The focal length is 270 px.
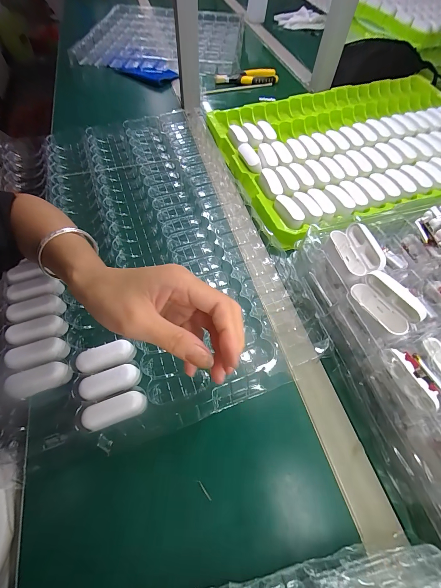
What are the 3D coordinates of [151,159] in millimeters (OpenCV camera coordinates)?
(-138, -267, 527)

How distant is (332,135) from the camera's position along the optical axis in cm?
53.9

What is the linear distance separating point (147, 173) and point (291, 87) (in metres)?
0.495

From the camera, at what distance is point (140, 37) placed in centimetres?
81.1

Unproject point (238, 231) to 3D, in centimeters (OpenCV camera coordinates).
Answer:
(2.8, -10.3, 43.9)

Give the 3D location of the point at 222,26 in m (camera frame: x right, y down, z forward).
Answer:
(0.006, -0.891, 0.876)

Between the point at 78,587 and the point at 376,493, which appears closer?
the point at 78,587

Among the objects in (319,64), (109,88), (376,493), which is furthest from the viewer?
(109,88)

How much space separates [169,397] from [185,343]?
148 mm

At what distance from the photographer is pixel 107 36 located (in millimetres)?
806

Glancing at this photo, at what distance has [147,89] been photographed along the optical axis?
0.706 metres

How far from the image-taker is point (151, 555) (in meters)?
0.249

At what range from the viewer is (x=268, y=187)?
45.7cm

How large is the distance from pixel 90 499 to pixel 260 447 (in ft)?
0.596

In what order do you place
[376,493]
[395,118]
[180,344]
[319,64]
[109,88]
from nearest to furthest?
[180,344] → [376,493] → [395,118] → [319,64] → [109,88]

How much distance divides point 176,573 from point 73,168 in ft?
1.956

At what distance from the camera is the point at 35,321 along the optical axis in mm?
329

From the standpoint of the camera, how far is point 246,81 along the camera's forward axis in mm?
704

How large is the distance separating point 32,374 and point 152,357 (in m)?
0.130

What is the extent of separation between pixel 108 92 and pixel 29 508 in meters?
0.870

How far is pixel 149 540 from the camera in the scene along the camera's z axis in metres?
0.255

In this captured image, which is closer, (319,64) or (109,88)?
(319,64)
